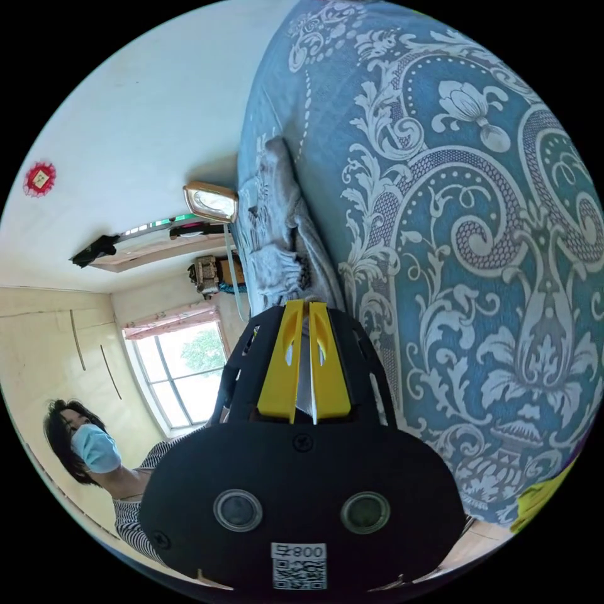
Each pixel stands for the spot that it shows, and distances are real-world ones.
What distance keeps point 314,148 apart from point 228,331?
4.068 m

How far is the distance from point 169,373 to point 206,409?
4.470ft

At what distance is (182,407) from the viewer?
3.511 m

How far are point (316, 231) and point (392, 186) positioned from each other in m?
0.134

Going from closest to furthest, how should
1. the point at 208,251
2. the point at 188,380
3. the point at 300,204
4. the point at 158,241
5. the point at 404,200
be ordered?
the point at 404,200, the point at 300,204, the point at 158,241, the point at 208,251, the point at 188,380

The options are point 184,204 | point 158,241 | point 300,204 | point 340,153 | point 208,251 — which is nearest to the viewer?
point 340,153

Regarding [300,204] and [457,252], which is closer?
[457,252]

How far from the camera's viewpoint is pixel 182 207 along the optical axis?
1.168 m

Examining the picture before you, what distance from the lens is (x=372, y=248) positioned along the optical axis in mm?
170

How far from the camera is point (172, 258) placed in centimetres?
233.7

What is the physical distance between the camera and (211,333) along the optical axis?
3737 millimetres

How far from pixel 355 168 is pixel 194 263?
3248 millimetres

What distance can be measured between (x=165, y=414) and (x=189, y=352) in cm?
211.8

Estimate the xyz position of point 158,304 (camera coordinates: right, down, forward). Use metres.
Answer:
(-3.158, -0.063, 3.034)

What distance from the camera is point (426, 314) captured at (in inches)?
5.00

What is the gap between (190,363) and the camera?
361.1cm

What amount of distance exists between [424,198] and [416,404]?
0.187 m

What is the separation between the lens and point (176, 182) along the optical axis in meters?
0.811

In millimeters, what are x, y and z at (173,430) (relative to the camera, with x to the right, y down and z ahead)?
(-3636, 3405, 3329)

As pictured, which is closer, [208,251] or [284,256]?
[284,256]

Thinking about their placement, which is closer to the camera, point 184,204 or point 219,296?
point 184,204

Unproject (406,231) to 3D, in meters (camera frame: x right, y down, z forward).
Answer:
(0.087, -0.064, 0.128)

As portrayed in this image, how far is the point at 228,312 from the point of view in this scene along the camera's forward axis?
3.741 metres
